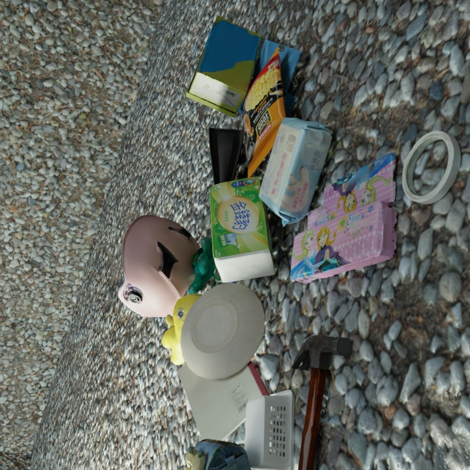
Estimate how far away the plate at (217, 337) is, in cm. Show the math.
Opposite edges: (223, 283), (222, 379)
Actual span across the view ≈ 17.9 cm
Span in the image = √((223 − 222)² + (379 − 283)²) = 96 px
Focal length ≈ 600 px
Distance from the camera = focal length × actual span ÷ span in the image = 600 × 17.9 ÷ 96 = 111.9 cm
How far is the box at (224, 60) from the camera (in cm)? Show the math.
Opposite edges: (242, 27), (211, 108)
Actual span across the view ≈ 19.3 cm
Span in the image = √((242 − 211)² + (108 − 27)²) = 87 px
Distance from the camera = focal length × actual span ÷ span in the image = 600 × 19.3 ÷ 87 = 133.1 cm
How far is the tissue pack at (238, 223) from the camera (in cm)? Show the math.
Opposite edges: (229, 180), (246, 280)
Actual span across the view ≈ 19.3 cm
Span in the image = √((246 − 229)² + (280 − 180)²) = 101 px
Distance from the camera = focal length × actual span ÷ span in the image = 600 × 19.3 ÷ 101 = 114.7 cm
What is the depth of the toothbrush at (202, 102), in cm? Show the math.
Opposite edges: (174, 86), (236, 114)
Actual span across the view ≈ 15.9 cm
Span in the image = √((236 − 174)² + (114 − 86)²) = 68 px
Distance from the camera = focal length × actual span ÷ span in the image = 600 × 15.9 ÷ 68 = 140.3 cm
